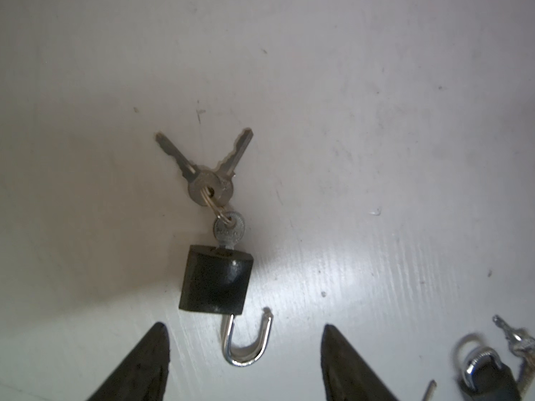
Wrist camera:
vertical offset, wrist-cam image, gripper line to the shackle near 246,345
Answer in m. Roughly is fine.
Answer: Move 0.04 m down.
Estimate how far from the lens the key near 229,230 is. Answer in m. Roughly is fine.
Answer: Roughly 0.12 m from the viewpoint.
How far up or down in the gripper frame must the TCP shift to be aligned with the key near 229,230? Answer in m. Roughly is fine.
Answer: Looks like 0.02 m up.
